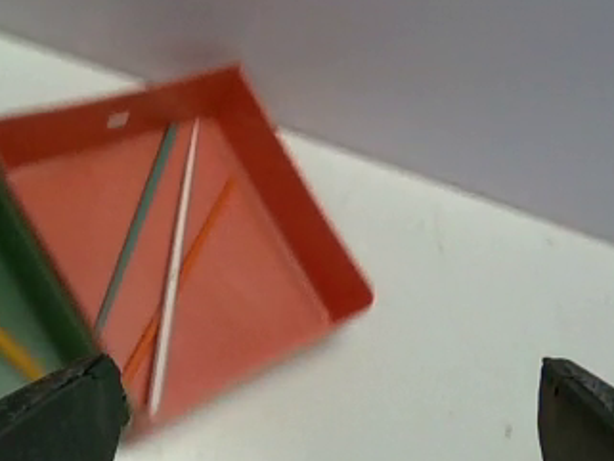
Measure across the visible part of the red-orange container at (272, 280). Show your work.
Real size ≈ 20.2 cm
Opposite edges: (107, 98), (264, 366)
Apparent size = √((264 − 107)² + (366 − 98)²) = 311 px
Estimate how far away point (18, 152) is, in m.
0.468
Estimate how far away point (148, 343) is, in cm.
48.1
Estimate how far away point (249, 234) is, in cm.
55.1
